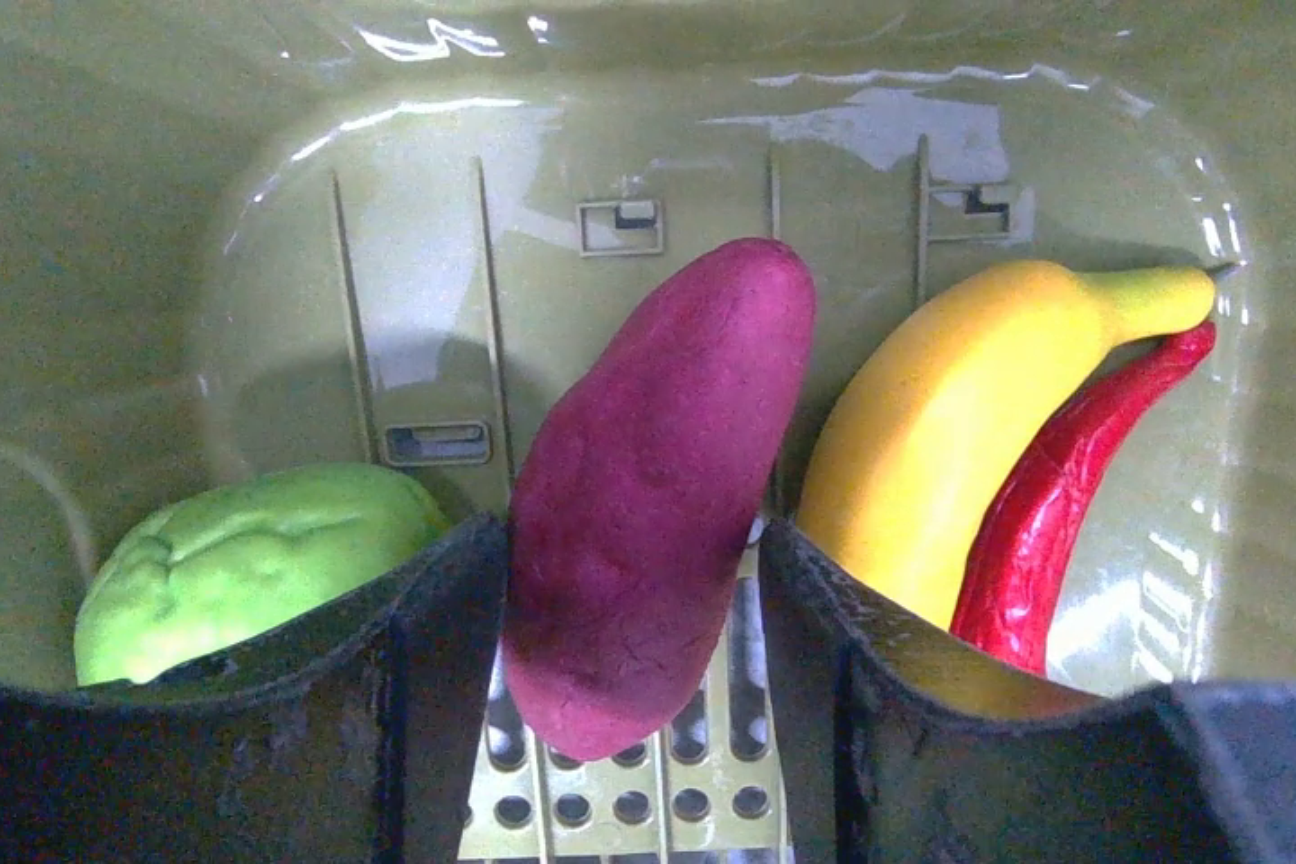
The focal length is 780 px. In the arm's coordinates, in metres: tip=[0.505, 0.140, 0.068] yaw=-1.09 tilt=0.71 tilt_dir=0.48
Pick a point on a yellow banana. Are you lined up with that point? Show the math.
Yellow banana: at (949, 400)
Spot straight below the gripper: (632, 527)
Error right in the image ≈ 0.059 m
Error up in the image ≈ 0.026 m
Image right, in the arm's axes = (cos(yaw), sin(yaw)) = (cos(-1.09), sin(-1.09)) = (0.462, -0.887)
Image up, in the arm's axes = (-sin(yaw), cos(yaw)) = (0.887, 0.462)
Move = error right × image right + error up × image up = 0.059 × (0.462, -0.887) + 0.026 × (0.887, 0.462) = (0.050, -0.040) m
New position = tip + move = (0.505, 0.140) + (0.050, -0.040) = (0.555, 0.100) m
Length of the move = √(0.050² + (-0.040)²) = 0.064 m
Lined up (within 0.02 m)? 0.064 ≥ 0.02, so no
